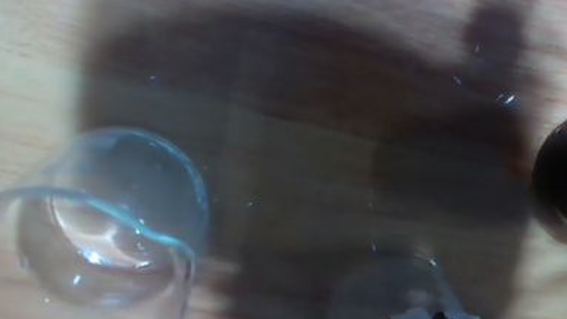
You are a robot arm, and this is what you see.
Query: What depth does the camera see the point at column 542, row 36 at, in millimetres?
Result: Estimated at 286 millimetres.
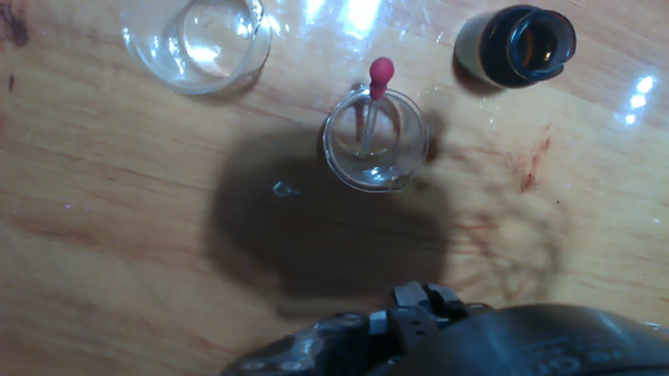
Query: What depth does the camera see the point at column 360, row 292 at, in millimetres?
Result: Estimated at 444 millimetres.
